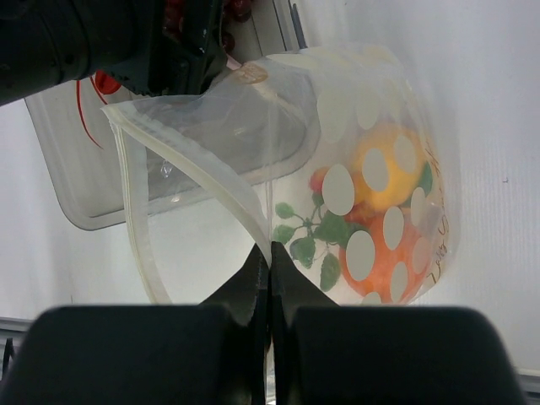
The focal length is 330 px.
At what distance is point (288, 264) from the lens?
0.113 meters

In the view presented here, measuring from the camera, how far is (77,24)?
0.172 meters

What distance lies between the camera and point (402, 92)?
30.5cm

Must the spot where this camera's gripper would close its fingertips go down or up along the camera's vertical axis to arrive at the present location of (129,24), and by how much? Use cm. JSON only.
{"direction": "up", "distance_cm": 13.0}

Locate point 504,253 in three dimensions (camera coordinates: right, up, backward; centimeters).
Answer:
(22.2, -4.5, -31.3)

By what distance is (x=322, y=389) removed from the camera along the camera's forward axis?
0.030 meters

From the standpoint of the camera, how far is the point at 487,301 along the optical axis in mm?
324

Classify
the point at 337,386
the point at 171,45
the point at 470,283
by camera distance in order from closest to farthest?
the point at 337,386
the point at 171,45
the point at 470,283

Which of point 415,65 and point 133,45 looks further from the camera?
point 415,65

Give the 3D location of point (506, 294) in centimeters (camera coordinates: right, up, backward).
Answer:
(22.7, -8.6, -31.8)

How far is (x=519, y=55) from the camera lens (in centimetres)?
28.8

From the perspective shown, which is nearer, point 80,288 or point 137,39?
point 137,39

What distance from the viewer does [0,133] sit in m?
0.507

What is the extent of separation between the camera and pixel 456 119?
0.310 meters

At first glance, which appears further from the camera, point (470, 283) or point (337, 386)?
point (470, 283)

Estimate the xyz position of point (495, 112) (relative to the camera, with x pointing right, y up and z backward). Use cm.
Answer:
(20.4, 8.6, -30.0)

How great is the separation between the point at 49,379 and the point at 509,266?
1.242 feet

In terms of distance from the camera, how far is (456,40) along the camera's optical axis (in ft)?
0.988

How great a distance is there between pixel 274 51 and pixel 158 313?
36.6cm

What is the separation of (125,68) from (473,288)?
0.364 metres

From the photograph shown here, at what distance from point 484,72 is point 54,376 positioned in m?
0.369

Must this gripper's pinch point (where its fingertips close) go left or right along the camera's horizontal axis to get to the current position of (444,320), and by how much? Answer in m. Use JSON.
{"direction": "right", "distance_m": 0.019}

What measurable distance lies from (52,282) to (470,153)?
0.600 m

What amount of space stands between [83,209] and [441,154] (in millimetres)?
382

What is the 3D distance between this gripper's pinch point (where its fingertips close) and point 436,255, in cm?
22.8

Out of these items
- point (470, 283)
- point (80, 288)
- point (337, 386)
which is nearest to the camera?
point (337, 386)

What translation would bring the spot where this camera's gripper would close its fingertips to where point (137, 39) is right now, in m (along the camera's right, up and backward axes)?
(-0.085, 0.126, -0.059)
